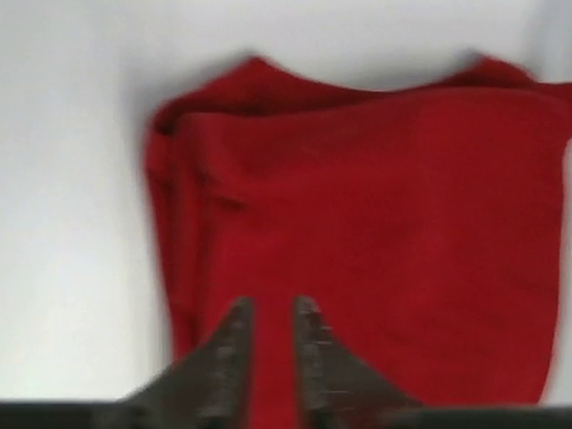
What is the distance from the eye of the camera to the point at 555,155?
0.317m

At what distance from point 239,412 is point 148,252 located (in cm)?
17.4

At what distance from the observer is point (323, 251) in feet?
0.898

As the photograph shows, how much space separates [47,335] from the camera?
0.242 meters

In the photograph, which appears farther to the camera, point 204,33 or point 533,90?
point 533,90

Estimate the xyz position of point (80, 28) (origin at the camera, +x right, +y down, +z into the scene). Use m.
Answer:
(-0.081, -0.073, 0.217)

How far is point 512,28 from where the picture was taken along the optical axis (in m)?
0.313

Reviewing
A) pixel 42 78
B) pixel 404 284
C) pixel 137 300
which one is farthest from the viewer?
pixel 404 284

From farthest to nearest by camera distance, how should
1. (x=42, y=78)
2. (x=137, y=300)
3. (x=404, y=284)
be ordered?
(x=404, y=284), (x=137, y=300), (x=42, y=78)

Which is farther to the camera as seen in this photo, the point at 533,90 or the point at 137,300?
the point at 533,90

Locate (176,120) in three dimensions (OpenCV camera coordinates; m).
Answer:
(-0.047, -0.041, 0.239)

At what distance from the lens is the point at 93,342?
0.251 m

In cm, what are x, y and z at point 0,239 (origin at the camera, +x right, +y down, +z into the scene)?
(-11.8, 1.0, 22.4)

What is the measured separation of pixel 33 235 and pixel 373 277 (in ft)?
0.548

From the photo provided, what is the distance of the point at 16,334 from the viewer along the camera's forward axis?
9.27 inches

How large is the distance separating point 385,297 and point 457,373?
81mm

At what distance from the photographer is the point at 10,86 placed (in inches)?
8.32

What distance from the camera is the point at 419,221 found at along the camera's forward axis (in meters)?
0.299

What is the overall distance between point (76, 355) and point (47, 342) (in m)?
0.015

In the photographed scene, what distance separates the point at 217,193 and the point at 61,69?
0.078 m

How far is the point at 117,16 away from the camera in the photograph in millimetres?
222

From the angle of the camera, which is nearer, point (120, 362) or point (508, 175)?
point (120, 362)

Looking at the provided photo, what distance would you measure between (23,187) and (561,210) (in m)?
0.291
